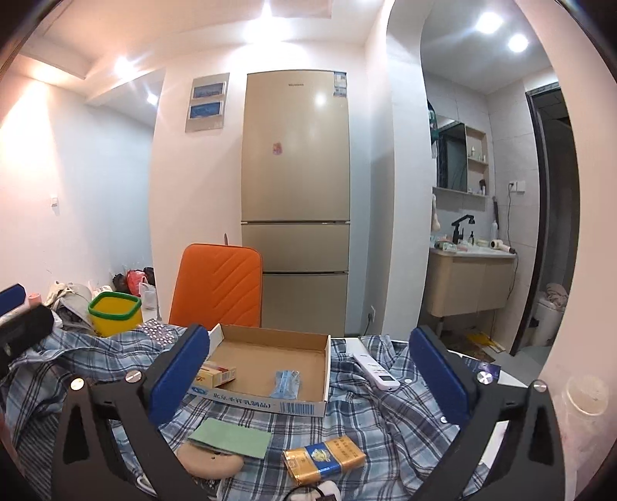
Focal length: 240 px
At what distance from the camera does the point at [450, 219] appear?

About 162.8 centimetres from the camera.

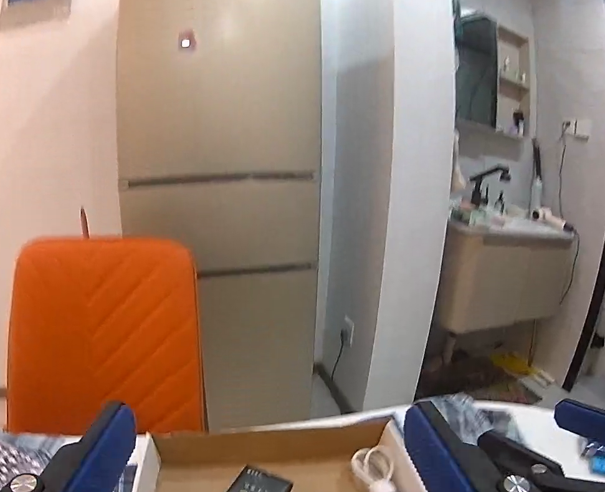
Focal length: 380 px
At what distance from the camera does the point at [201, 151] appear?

About 90.2 centimetres from the camera.

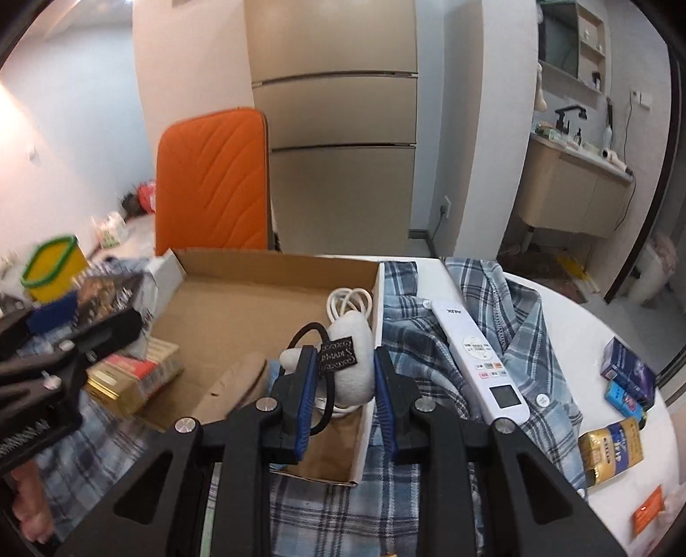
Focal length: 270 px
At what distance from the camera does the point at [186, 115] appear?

About 112.5 centimetres from the camera.

